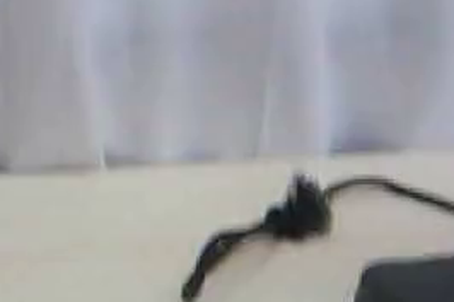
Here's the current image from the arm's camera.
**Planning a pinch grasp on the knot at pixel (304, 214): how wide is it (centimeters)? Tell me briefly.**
Close to 3.5 centimetres.

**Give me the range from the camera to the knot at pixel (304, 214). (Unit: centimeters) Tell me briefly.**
59.3 centimetres.

